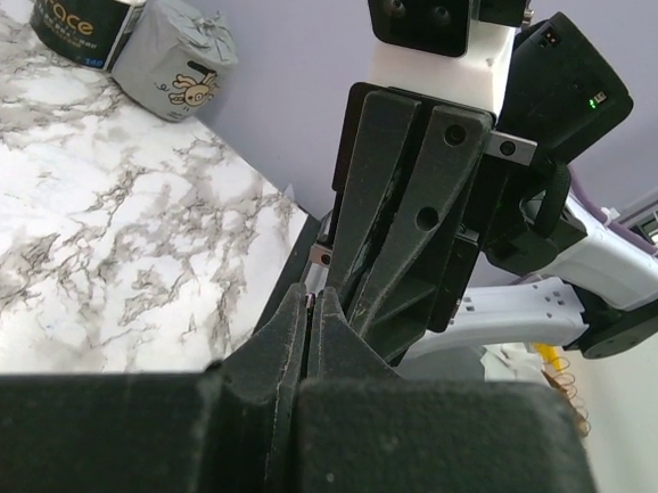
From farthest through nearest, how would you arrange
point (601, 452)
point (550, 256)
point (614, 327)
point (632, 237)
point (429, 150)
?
point (601, 452)
point (614, 327)
point (632, 237)
point (550, 256)
point (429, 150)

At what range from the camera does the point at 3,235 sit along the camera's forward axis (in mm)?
368

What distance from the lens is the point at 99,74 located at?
549 millimetres

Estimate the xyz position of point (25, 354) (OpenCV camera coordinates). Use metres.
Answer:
(-0.226, 0.081, 0.332)

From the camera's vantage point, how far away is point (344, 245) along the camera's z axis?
0.556 ft

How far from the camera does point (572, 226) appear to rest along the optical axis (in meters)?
0.299

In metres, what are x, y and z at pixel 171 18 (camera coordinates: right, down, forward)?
(-0.178, -0.257, 0.499)

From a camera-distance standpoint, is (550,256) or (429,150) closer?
(429,150)

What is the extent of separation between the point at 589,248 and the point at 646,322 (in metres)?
0.140

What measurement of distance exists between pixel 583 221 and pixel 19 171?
0.484 metres

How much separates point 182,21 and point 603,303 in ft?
1.795

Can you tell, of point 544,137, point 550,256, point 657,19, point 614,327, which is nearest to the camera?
point 544,137

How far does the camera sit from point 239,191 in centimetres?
60.8

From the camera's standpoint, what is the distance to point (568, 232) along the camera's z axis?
30.2 centimetres

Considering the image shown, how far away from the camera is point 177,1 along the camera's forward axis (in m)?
0.533

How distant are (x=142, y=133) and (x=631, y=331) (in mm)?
578

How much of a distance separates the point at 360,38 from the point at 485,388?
2.034 feet

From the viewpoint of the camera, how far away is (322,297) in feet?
0.435

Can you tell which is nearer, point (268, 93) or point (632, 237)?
point (632, 237)

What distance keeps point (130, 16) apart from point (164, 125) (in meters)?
0.130

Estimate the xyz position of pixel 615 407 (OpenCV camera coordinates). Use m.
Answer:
(1.488, 0.833, 2.285)

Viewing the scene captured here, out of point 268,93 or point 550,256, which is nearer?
point 550,256

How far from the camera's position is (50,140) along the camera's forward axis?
449mm
